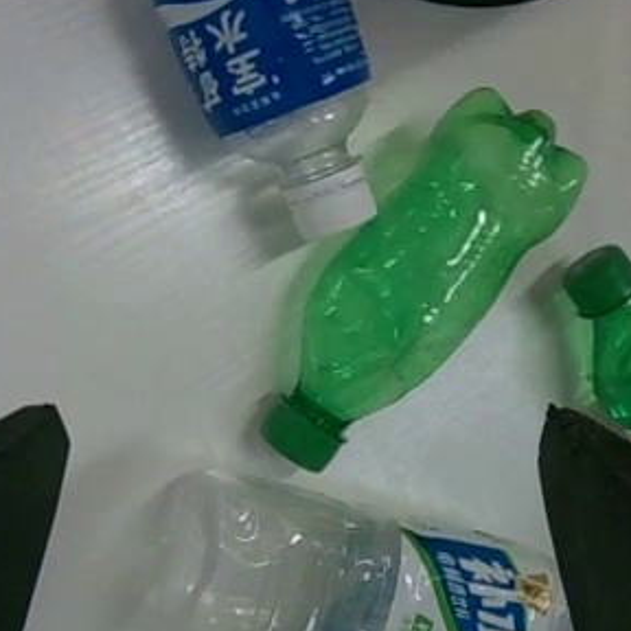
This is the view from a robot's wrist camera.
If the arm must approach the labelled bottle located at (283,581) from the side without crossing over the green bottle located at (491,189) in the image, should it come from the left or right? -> Left
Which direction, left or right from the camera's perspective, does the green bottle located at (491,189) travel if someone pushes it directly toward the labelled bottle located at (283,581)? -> Left
